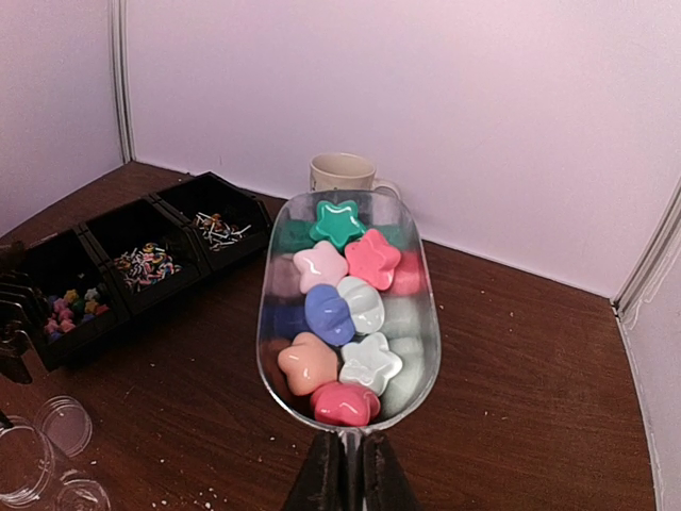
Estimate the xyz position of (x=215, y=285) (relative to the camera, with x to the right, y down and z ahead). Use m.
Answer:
(-0.178, 0.045, 0.471)

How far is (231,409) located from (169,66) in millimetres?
697

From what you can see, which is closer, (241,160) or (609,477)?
(609,477)

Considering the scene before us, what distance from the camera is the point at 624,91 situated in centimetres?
39.8

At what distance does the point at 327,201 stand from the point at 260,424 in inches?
10.29

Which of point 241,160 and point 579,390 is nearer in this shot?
point 579,390

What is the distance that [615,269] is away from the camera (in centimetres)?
54.4

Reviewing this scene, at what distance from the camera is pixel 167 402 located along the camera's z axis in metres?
0.318

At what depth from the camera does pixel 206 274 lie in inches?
17.18

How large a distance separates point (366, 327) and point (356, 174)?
41.0 centimetres

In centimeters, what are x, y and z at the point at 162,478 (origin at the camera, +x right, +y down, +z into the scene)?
(-16.5, 20.3, 25.2)

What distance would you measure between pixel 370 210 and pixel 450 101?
0.449 meters

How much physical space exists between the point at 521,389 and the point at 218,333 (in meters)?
0.373

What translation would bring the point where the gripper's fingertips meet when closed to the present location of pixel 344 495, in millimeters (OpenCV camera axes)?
(-2, 3, -19)

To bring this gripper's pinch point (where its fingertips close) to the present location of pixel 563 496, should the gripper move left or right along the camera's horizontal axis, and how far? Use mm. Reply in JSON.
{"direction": "right", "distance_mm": 223}

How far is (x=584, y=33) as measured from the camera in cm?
38.1

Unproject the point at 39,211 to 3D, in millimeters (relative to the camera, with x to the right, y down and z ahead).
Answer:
(-682, -93, 599)

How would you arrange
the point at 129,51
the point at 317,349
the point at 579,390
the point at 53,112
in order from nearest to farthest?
the point at 317,349
the point at 579,390
the point at 53,112
the point at 129,51

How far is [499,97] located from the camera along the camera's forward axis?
484mm

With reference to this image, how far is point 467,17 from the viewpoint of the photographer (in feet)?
1.434

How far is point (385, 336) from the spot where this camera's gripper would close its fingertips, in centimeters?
4.7

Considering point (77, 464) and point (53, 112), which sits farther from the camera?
point (53, 112)

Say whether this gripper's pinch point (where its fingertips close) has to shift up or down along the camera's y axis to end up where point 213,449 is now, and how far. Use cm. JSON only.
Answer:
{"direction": "down", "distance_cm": 12.9}

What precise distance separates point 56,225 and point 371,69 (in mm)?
637

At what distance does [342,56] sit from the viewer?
1.757ft

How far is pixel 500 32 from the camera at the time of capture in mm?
431

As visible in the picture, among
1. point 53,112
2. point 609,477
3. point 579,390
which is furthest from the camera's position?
point 53,112
